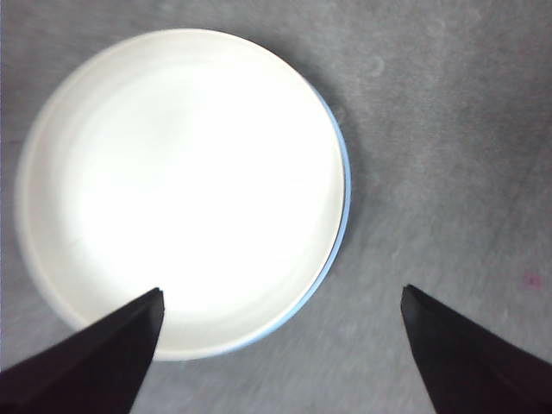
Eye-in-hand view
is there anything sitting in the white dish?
no, it looks empty
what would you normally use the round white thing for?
it looks like a plate or shallow dish, which is normally used for holding or serving food.
Need depth of the point located at (x=347, y=193) from the camera. Answer in a sentence.
The point located at (x=347, y=193) lies at roughly 23.7cm from the camera.
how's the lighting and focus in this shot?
the picture is a bit soft and blurry, and the white surface looks very bright and washed out.
